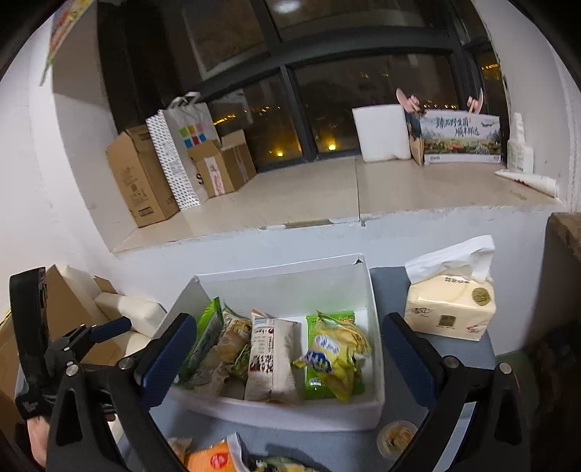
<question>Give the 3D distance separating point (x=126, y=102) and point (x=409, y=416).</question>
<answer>approximately 1451 millimetres</answer>
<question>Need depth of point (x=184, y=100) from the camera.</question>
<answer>approximately 670 millimetres</answer>
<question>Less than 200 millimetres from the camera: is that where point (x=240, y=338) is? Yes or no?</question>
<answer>no</answer>
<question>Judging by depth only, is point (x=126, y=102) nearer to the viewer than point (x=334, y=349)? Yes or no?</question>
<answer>no</answer>
